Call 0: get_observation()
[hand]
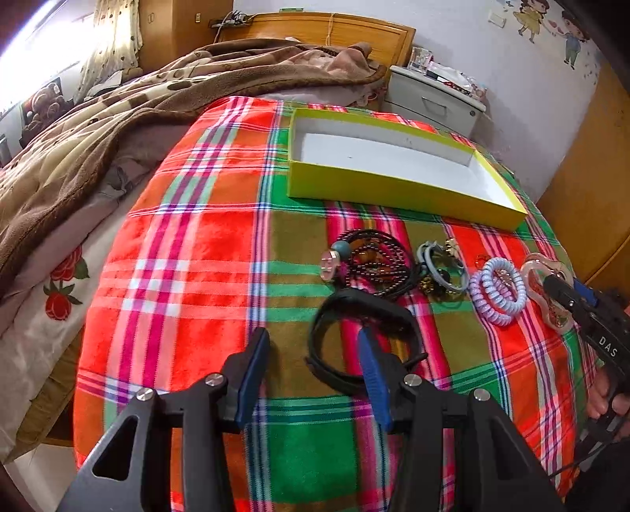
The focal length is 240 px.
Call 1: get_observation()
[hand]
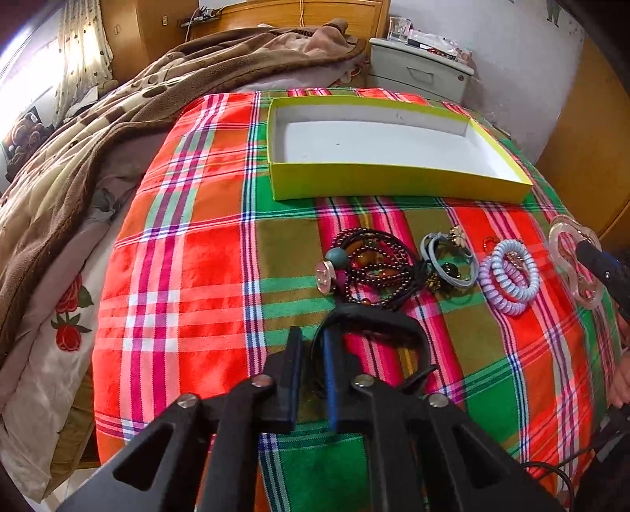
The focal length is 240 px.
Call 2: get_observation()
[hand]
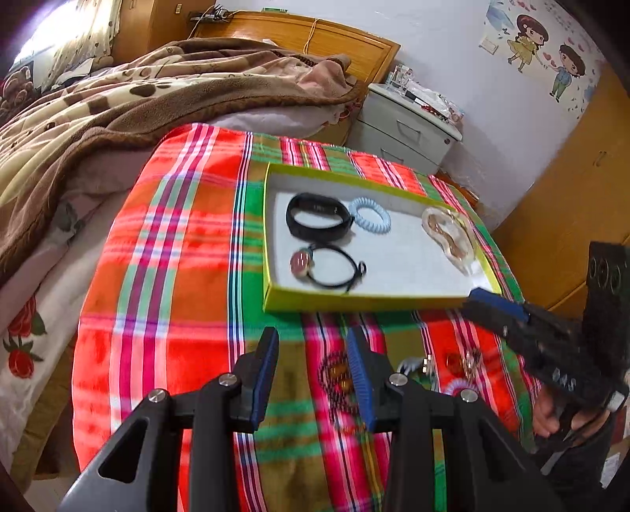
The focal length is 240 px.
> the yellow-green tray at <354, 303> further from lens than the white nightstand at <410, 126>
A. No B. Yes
A
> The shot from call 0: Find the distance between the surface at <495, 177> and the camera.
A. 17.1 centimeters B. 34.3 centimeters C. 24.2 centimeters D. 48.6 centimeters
C
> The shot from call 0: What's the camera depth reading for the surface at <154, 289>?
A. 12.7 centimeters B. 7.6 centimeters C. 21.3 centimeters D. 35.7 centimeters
A
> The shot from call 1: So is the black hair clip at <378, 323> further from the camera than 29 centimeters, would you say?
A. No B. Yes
A
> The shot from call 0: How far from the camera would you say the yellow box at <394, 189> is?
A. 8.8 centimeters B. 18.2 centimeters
B
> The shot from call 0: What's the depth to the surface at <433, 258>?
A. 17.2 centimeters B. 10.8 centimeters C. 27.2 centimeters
A
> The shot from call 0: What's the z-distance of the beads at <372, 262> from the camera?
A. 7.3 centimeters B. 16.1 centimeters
B
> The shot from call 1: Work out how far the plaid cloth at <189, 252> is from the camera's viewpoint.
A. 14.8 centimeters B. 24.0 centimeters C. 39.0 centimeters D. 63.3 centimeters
A
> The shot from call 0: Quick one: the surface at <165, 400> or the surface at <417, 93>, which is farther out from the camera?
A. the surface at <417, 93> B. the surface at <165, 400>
A
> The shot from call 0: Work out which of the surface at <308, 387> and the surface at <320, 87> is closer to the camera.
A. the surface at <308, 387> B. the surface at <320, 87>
A
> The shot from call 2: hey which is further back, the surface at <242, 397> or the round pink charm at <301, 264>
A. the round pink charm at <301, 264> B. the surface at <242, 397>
A
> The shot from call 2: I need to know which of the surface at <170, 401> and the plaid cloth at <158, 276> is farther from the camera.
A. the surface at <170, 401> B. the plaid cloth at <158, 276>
B
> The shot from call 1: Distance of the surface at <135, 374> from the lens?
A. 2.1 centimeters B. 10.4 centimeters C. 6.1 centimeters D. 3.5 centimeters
B
